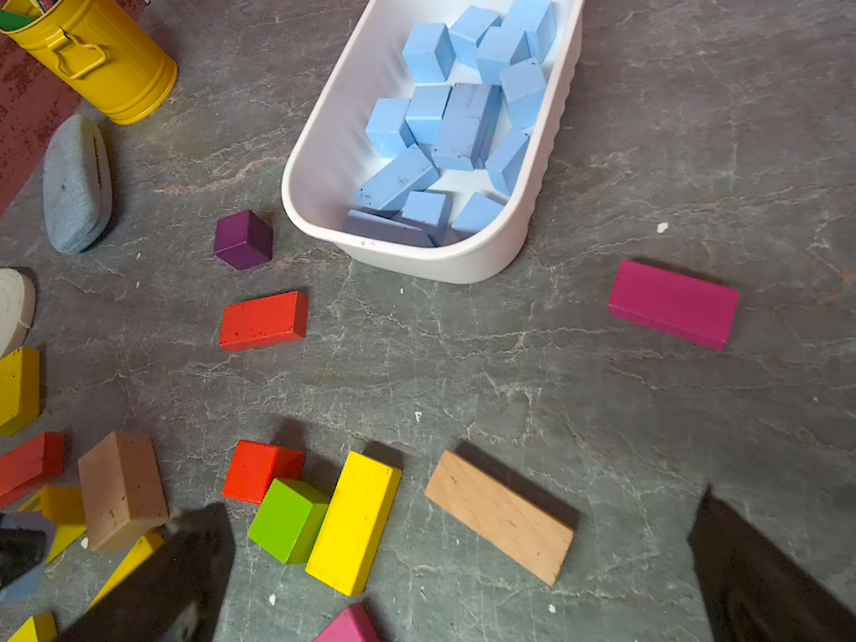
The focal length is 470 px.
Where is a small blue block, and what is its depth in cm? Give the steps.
Position in the image: (429, 54)
Edge pixels: (402, 52), (454, 52)
Apparent size = 454 - 402 = 52 px
Actual size: about 4.2 cm
Depth = focal length * actual size / apparent size = 470 * 4.2 / 52 = 38.0 cm
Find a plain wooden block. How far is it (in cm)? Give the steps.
Position in the image: (466, 492)
Edge pixels: (433, 474), (563, 559)
Apparent size = sqrt((563 - 433)^2 + (559 - 474)^2) = 155 px
Actual size: about 7.4 cm
Depth = focal length * actual size / apparent size = 470 * 7.4 / 155 = 22.4 cm
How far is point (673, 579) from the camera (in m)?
0.217
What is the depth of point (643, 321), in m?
0.259
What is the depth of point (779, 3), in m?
0.330
